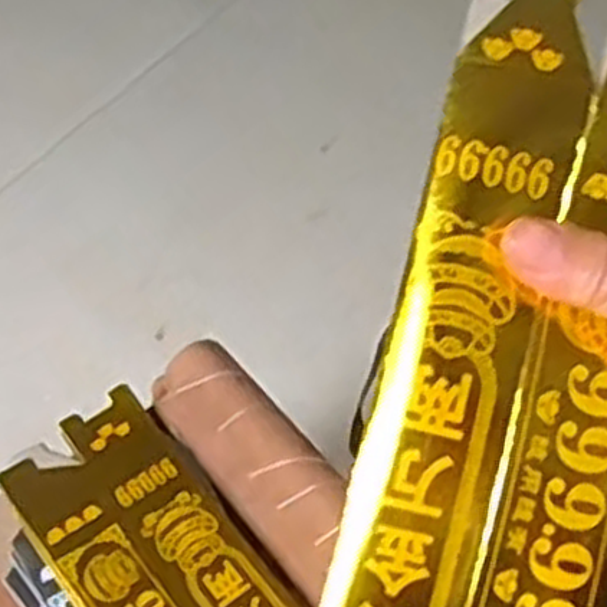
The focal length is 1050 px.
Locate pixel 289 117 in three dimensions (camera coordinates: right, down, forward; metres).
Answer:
(-0.013, -0.191, 1.098)

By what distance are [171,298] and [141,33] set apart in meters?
0.348

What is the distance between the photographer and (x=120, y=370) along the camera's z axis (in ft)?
3.213

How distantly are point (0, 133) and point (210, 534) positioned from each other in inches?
27.73

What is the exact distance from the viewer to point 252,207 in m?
1.066

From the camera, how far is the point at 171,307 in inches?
39.41

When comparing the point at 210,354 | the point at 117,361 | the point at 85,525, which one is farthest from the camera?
the point at 117,361

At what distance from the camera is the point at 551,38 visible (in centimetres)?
30.2

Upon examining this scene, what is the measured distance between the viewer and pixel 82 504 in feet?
1.756

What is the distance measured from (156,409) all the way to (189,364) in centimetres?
3.3

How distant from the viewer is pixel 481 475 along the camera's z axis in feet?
0.975

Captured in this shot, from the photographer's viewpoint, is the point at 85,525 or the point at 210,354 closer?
the point at 85,525

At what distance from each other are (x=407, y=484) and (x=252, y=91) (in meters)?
0.856

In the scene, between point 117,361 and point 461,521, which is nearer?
point 461,521

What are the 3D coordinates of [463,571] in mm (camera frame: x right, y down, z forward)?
(46, 77, 297)

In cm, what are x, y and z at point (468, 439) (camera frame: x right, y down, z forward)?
(4.7, 3.9, 29.8)

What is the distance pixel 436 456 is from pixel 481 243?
0.062 metres

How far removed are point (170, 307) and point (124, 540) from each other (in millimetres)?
488

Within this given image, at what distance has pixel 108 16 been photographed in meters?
1.231

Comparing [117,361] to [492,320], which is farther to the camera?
[117,361]

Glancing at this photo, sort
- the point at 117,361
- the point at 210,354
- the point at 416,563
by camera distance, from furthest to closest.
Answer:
1. the point at 117,361
2. the point at 210,354
3. the point at 416,563

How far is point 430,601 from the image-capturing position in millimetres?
297

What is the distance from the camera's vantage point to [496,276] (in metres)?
0.301
